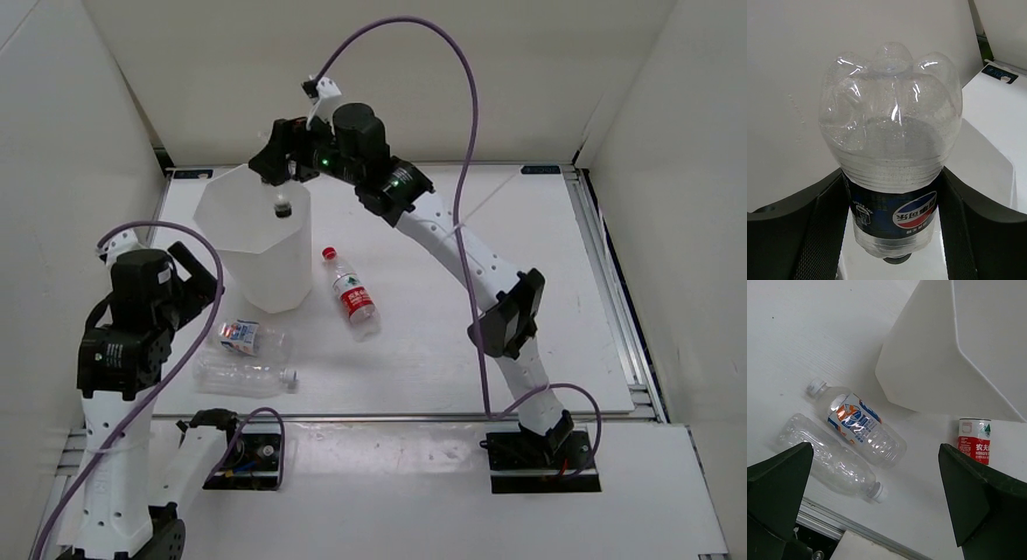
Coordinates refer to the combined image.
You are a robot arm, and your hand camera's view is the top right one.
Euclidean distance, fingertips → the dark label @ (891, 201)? 3.9 centimetres.
